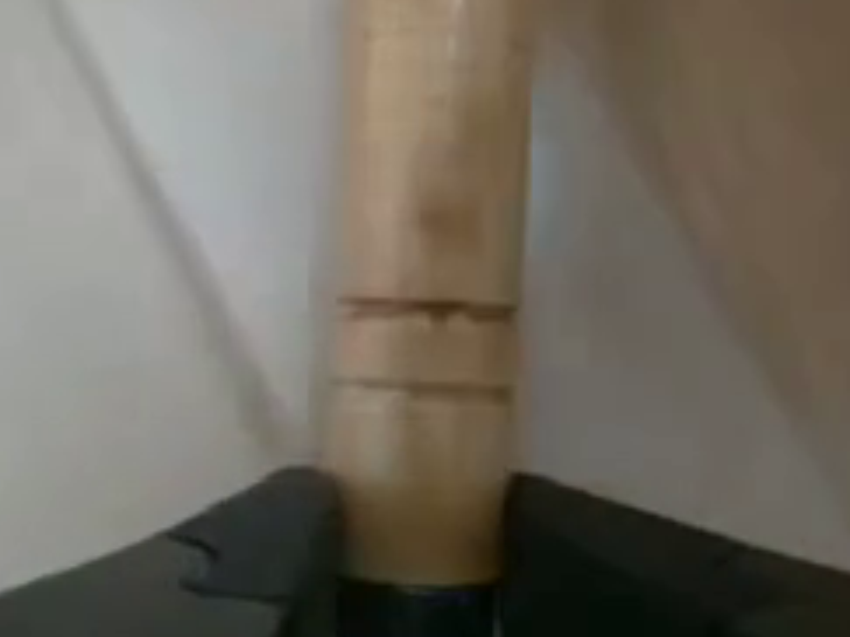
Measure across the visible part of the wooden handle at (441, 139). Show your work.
Actual span ~ 1.6 cm
Edge pixels: (348, 135), (526, 144)
Span in pixels = sqrt((526 - 348)**2 + (144 - 135)**2) = 178 px
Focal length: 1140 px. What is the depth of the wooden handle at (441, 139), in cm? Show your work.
Distance = focal length * actual span / span in pixels = 1140 * 1.6 / 178 = 10.2 cm
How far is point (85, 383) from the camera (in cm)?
11.4
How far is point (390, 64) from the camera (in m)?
0.098
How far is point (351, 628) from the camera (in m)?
0.095
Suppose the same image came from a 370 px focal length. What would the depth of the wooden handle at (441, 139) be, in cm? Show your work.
Distance = focal length * actual span / span in pixels = 370 * 1.6 / 178 = 3.3 cm
